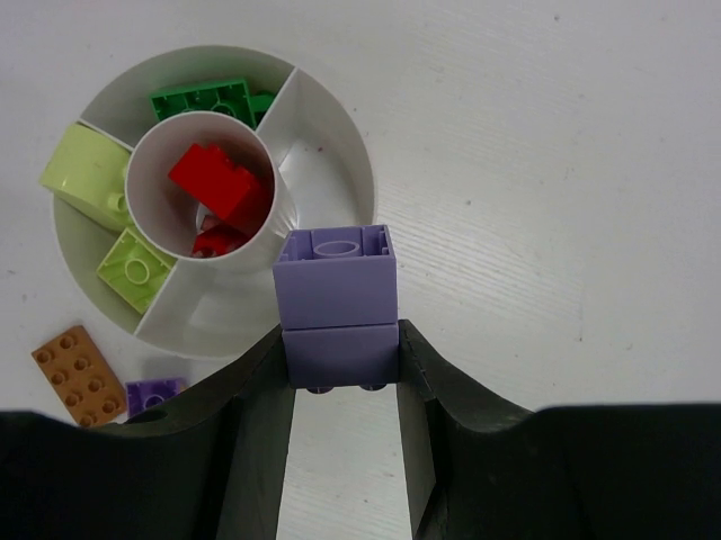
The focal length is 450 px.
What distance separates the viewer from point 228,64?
0.220m

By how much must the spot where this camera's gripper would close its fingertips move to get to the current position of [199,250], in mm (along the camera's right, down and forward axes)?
(-72, -30, 61)

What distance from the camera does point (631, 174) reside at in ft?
1.055

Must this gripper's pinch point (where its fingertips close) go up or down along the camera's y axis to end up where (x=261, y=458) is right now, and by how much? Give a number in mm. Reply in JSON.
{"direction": "down", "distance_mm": 19}

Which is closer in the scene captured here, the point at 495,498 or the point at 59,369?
the point at 495,498

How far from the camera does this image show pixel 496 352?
308mm

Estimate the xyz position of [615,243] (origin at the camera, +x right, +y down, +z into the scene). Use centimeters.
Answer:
(18.2, -2.1, 31.8)

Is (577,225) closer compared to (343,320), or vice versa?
(343,320)

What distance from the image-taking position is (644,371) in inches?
12.43

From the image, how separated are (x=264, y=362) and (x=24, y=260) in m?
0.270

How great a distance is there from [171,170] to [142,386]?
0.480ft

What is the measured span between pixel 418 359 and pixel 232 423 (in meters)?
0.047

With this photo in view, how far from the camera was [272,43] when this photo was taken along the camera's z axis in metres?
0.305

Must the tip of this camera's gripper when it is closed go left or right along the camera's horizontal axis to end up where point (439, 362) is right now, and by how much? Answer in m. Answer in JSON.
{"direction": "right", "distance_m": 0.023}

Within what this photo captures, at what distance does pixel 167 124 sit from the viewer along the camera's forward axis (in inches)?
7.26

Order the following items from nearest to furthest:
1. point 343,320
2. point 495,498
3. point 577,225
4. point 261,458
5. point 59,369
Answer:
1. point 495,498
2. point 261,458
3. point 343,320
4. point 59,369
5. point 577,225

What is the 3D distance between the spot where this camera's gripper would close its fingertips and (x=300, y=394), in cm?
16.4

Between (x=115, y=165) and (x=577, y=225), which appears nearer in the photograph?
(x=115, y=165)

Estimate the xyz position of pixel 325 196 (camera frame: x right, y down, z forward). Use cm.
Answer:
(-2.6, -5.2, 30.2)

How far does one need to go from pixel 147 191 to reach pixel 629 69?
13.38 inches

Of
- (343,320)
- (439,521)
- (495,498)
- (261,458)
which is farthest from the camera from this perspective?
(343,320)

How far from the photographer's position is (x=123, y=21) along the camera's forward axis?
297 millimetres

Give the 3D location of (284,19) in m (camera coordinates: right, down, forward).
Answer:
(-0.054, -0.176, 0.306)

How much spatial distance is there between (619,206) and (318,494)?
0.292 m

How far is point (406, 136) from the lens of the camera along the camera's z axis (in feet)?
1.015

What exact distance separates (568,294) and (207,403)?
290 mm

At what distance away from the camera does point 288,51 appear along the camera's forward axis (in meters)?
0.305
